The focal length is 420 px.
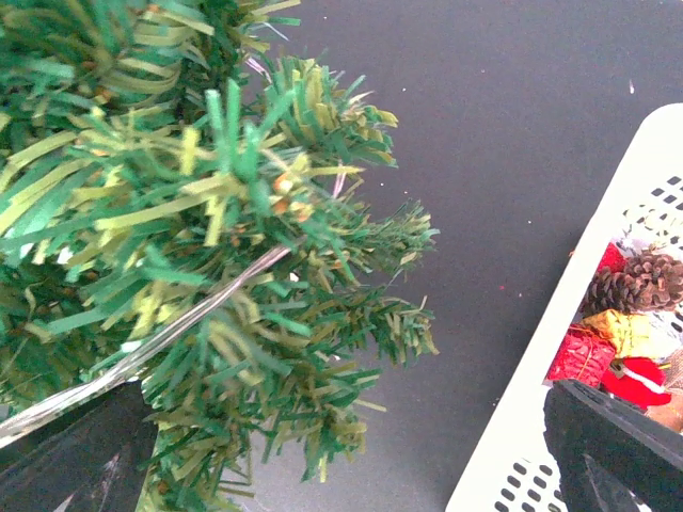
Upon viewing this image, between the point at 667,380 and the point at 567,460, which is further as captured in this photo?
the point at 667,380

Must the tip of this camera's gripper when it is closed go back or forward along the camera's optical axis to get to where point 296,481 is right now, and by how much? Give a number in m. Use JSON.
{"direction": "forward", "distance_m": 0.184}

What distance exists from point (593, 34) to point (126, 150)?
50.2cm

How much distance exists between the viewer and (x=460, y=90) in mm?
386

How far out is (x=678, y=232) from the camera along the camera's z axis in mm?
316

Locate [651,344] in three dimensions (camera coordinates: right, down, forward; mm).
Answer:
(217, 60, 285)

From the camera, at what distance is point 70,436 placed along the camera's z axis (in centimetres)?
6.8

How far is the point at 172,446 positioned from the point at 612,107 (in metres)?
0.464

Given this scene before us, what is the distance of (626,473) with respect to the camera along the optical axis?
0.068 metres

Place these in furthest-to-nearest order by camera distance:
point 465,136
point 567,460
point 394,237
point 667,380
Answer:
1. point 465,136
2. point 667,380
3. point 394,237
4. point 567,460

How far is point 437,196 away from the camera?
35.2 cm

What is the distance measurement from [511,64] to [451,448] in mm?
350

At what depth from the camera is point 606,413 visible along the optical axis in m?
0.073

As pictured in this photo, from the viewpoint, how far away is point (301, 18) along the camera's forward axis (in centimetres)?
39.7

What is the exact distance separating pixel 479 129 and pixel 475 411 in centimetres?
24.0

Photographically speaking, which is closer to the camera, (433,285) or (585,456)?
(585,456)

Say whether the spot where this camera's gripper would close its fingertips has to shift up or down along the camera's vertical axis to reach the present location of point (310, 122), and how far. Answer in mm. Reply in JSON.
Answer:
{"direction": "up", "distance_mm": 67}

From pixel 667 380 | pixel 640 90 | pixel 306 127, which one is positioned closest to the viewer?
pixel 306 127

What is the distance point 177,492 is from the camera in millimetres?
100

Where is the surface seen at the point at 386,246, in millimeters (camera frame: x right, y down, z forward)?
(18, -4, 148)

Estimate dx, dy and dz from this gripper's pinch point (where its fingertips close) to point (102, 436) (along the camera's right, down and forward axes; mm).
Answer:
(-46, 0, -20)

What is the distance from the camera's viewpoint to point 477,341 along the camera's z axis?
1.041 ft

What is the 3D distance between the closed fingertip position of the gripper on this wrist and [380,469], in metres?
0.222

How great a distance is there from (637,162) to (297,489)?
301 millimetres

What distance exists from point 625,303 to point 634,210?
85mm

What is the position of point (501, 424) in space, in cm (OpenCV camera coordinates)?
(8.0, 8.1, 20.2)

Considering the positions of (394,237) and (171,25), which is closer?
(171,25)
